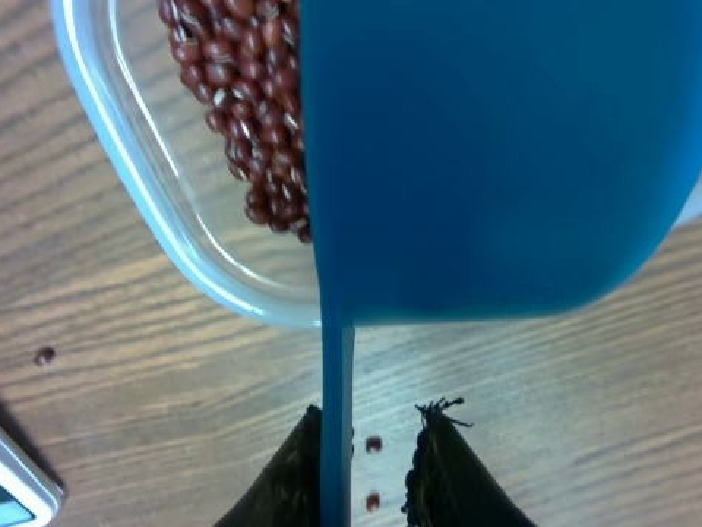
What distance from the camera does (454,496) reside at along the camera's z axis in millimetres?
61

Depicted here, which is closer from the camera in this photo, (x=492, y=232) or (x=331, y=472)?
(x=331, y=472)

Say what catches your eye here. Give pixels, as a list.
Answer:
- clear tub (177, 242)

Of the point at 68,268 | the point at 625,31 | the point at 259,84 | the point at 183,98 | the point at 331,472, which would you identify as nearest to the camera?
the point at 331,472

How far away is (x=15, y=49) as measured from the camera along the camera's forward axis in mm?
176

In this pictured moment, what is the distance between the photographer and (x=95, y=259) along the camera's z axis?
0.205 m

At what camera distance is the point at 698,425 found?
221 mm

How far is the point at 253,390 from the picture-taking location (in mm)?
226

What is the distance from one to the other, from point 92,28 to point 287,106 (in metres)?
0.051

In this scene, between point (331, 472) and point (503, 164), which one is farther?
point (503, 164)

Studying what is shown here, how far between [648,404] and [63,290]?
0.272 metres

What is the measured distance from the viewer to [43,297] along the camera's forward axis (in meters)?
0.213

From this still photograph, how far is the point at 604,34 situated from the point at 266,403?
198mm

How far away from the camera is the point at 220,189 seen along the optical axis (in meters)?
0.190

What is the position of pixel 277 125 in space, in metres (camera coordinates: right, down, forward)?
(-0.021, -0.041, 0.142)

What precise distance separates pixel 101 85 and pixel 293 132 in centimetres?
5.3

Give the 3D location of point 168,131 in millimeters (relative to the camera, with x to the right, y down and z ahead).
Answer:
(-68, -50, 183)

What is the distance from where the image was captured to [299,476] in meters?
0.066
